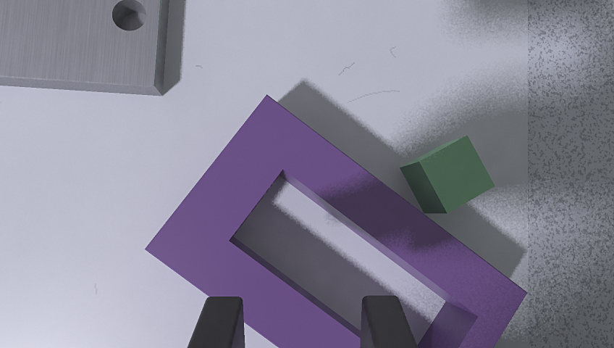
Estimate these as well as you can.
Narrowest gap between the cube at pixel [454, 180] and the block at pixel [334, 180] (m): 0.007m
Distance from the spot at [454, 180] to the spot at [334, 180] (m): 0.049m
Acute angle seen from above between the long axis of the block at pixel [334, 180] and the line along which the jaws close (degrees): 37 degrees
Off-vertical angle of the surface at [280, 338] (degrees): 90 degrees
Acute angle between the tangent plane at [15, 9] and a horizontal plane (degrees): 0 degrees
